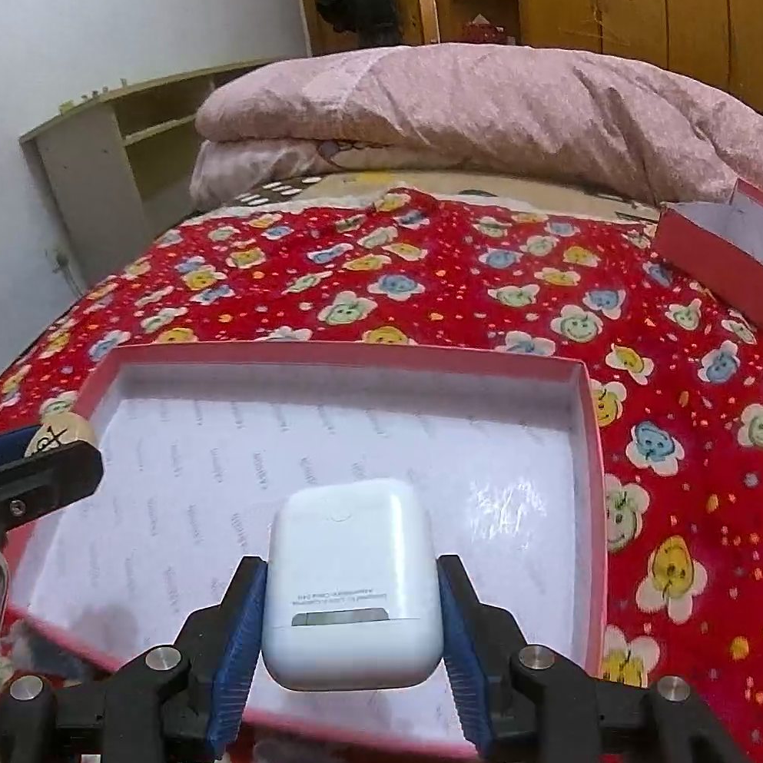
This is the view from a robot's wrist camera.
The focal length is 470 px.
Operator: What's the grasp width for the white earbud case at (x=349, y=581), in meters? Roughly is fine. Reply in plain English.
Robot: Measured across, the white earbud case at (x=349, y=581) comes to 0.04 m.
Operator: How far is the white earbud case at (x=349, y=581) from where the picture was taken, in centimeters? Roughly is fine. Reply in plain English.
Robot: Relative to the camera, the white earbud case at (x=349, y=581) sits at a depth of 10 cm.
